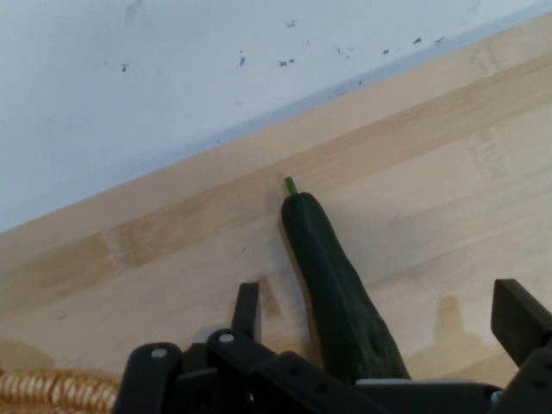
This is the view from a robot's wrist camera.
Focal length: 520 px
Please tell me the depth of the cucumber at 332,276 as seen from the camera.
Around 0.219 metres
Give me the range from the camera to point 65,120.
Around 0.300 metres
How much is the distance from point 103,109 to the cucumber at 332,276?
Around 0.169 metres
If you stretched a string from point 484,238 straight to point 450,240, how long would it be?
Around 0.015 metres
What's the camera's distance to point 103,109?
Around 0.299 metres
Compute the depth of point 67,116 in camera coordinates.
Around 0.301 metres
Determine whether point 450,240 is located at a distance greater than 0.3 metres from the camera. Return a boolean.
False
